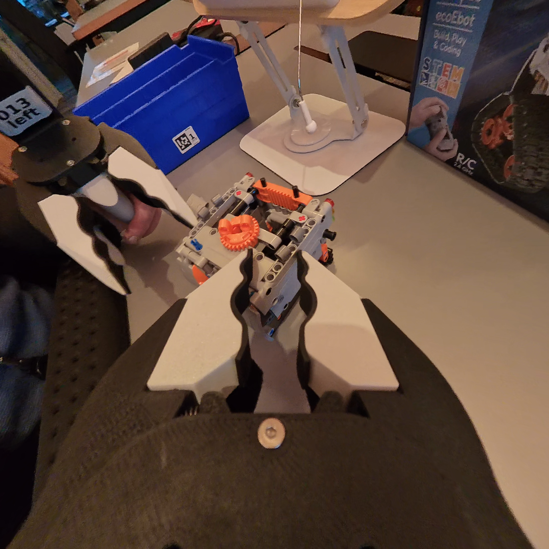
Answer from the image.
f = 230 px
Operator: what's the real distance the blue bin located at [165, 97] to the surface at [486, 226]
In inches, please. Answer in a sentence.
Robot: The distance from the blue bin located at [165, 97] to the surface at [486, 226] is 17.7 inches.
Operator: For this image, determine the depth of the dark toy box located at [481, 89]. In inches, please. Answer in a sentence.
Robot: The camera is separated from the dark toy box located at [481, 89] by 7.6 inches.
Operator: depth of the surface at [486, 226]
In inches, please. Answer in a sentence.
Robot: The z-distance from the camera to the surface at [486, 226] is 8.6 inches.
Operator: I want to know how far the surface at [35, 362] is from the dark toy box located at [481, 89]. In inches, please. Answer in a sentence.
Robot: In the real scene, the surface at [35, 362] and the dark toy box located at [481, 89] are separated by 20.9 inches, point to point.
Operator: The blue bin located at [165, 97] nearer to the lens than the surface at [194, 305]? (yes/no)
Robot: no
